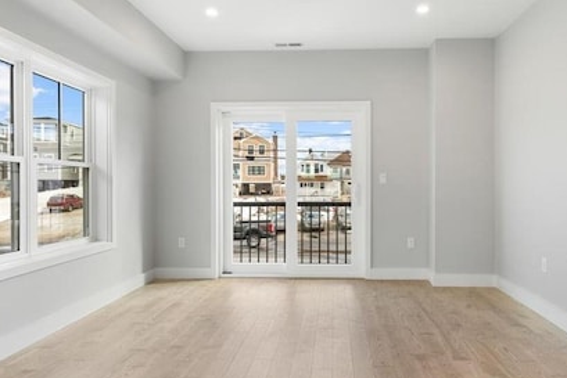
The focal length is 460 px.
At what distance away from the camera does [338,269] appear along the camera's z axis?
215 inches

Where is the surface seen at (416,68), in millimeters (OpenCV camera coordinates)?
(1548, -1397, 5170)

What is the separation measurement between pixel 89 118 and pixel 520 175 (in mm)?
4147

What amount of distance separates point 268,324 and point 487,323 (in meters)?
1.75

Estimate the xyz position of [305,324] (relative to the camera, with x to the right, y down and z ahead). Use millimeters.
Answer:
(185, 1077, 3644)

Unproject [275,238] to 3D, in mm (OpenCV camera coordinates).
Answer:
(-87, 610, 5642)

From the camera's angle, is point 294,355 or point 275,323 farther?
point 275,323

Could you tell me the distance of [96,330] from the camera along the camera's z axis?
12.0ft

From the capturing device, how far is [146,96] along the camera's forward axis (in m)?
5.35

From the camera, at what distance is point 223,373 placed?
9.06ft

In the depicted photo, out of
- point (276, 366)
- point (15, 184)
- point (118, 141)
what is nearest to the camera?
point (276, 366)

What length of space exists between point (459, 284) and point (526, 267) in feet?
2.97

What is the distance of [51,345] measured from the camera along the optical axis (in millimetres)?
3342

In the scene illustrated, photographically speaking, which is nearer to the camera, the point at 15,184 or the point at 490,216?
the point at 15,184

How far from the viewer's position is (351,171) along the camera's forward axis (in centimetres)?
543

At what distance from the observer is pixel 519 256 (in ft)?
13.8

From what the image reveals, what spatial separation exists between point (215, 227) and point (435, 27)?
3.29 metres

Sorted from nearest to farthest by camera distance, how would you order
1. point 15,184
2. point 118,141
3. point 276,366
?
point 276,366 → point 15,184 → point 118,141

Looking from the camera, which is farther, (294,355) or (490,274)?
(490,274)

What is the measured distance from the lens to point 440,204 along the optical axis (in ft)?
16.0

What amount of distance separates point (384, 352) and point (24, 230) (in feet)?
8.88

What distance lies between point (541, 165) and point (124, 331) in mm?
3621

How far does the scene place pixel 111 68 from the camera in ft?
14.9
